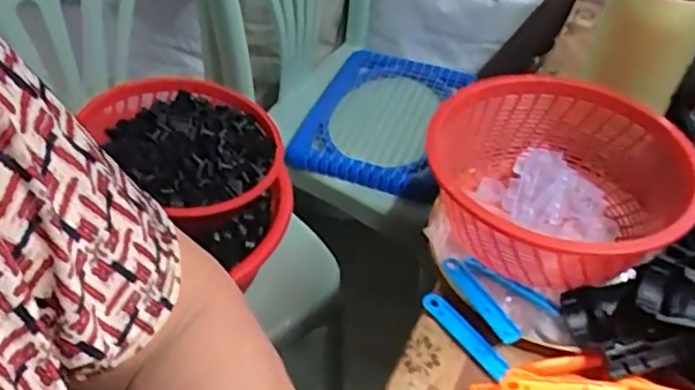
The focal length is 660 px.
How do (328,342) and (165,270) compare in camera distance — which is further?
(328,342)

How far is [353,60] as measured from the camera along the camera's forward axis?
1164mm

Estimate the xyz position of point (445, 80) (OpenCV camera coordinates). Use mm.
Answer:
(165, -195, 1113)

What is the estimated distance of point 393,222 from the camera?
3.083 feet

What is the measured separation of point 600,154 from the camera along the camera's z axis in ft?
1.73

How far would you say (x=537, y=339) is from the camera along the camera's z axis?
0.42 m

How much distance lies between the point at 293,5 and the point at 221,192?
41.7 cm

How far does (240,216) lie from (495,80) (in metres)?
0.39

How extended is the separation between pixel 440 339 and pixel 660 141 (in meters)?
0.22

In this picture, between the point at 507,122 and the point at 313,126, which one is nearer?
the point at 507,122

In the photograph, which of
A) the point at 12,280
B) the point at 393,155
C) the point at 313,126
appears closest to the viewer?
the point at 12,280

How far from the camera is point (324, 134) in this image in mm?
1023

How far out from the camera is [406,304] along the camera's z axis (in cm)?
101.4

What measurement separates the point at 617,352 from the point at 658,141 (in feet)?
0.55

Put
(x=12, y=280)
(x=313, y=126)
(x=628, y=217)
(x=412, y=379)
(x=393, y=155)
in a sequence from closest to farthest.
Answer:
(x=12, y=280) → (x=412, y=379) → (x=628, y=217) → (x=313, y=126) → (x=393, y=155)

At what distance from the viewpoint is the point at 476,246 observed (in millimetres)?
449

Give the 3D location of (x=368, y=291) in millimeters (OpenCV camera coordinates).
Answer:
(35, 159, 1079)

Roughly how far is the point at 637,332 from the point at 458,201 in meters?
0.14

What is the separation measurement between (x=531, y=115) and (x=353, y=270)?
57.1 cm

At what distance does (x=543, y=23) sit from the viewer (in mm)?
873

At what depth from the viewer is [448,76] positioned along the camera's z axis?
3.648 ft

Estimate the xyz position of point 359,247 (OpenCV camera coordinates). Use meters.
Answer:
(0.018, 0.079, 0.993)
